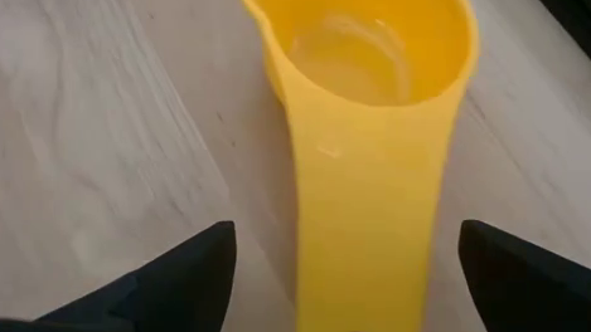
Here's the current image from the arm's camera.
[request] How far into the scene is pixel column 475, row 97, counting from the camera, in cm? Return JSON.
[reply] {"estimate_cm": 15.3}
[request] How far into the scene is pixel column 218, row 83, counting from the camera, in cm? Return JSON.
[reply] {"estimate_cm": 14.1}
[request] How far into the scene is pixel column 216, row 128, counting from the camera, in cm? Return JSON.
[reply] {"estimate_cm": 13.4}
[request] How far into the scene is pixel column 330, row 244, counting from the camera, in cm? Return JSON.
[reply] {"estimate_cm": 9.6}
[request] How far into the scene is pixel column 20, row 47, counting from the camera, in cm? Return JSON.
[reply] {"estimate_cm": 13.6}
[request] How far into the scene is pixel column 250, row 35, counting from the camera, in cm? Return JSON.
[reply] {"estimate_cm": 15.0}
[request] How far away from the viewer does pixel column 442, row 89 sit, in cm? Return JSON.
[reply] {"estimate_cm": 11.4}
